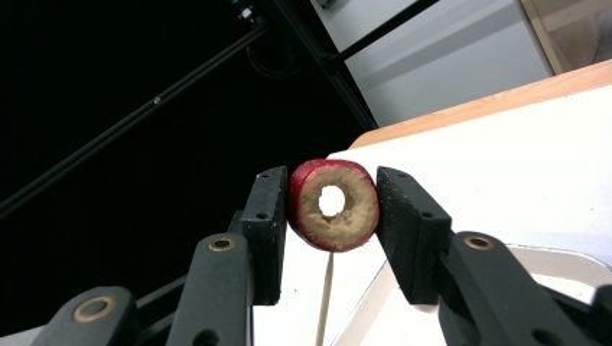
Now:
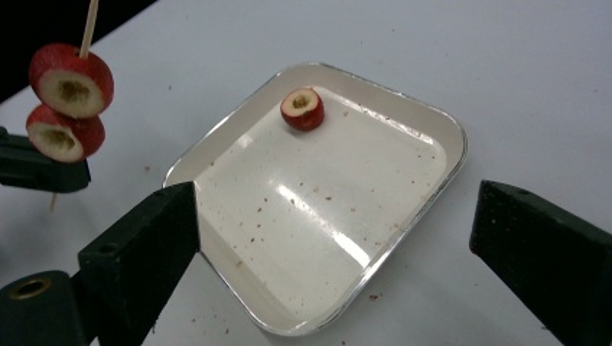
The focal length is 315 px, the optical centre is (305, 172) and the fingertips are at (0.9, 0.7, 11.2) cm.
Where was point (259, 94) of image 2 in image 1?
[373, 287]
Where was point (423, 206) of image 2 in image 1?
out of view
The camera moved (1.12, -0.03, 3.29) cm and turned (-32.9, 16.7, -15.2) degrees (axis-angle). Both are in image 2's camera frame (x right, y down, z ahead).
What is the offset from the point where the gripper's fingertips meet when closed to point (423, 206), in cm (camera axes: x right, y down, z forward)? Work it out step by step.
Same point in image 1: out of view, so can't triangulate
Depth by eye ≈ 15.1 cm
Right of the camera = (x − centre x) × depth ÷ focal length = (423 − 305) × 15.1 ÷ 315 = 5.7 cm
Down from the camera = (y − centre y) × depth ÷ focal length = (206 − 172) × 15.1 ÷ 315 = 1.6 cm
Offset = (right, down, depth) − fingertips = (5.7, 1.6, 15.1) − (0.9, 0.7, 11.2) = (4.8, 0.9, 3.9) cm
Between the fingers? no
